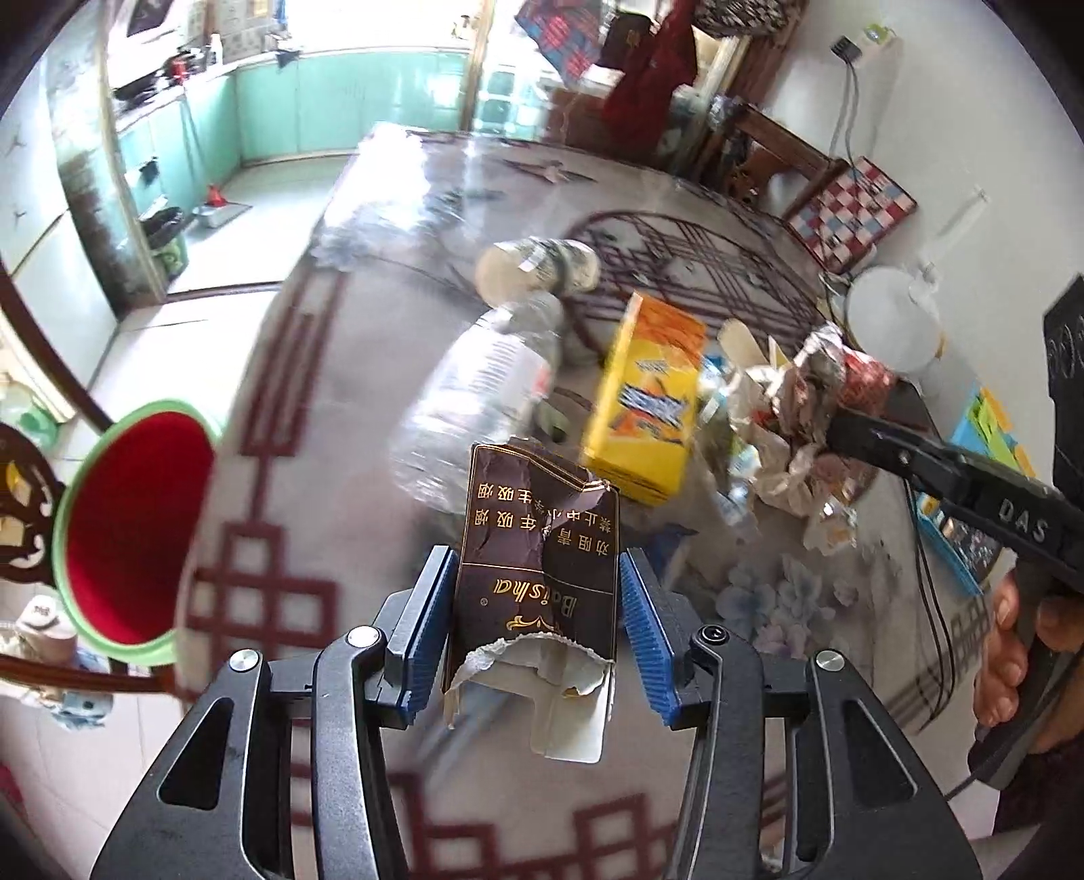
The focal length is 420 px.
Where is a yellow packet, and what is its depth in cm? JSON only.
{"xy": [637, 435], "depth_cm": 22.9}
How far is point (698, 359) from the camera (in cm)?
26.1
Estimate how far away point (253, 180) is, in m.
1.663
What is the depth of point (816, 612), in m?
0.240
